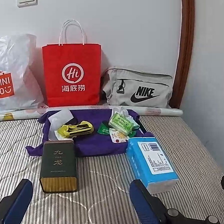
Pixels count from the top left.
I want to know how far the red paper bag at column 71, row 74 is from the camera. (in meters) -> about 0.589 m
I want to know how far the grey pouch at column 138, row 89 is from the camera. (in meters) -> about 0.667 m
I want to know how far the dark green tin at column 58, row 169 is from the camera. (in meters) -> about 0.285 m
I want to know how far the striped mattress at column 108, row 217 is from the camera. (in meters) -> about 0.267 m
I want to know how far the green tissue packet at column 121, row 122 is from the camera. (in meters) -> about 0.504 m
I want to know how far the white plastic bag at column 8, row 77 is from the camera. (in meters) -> about 0.459 m
